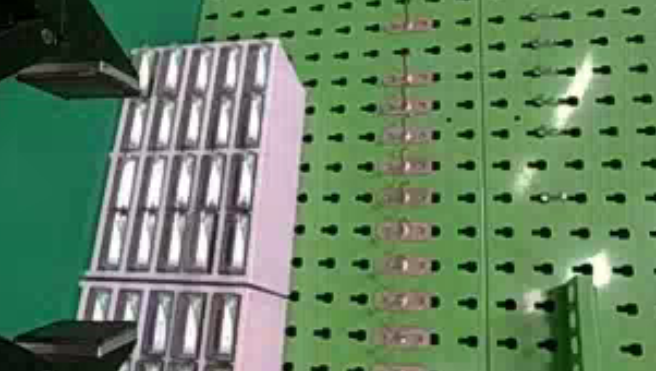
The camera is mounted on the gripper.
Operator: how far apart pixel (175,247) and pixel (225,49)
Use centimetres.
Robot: 28.1 centimeters.
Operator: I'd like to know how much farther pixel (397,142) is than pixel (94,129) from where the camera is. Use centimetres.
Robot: 10.2 centimeters.
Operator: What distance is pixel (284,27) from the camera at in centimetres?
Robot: 84.2 centimeters.
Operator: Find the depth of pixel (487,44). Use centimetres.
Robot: 74.5 centimeters.
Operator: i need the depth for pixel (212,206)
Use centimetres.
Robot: 57.5 centimeters.
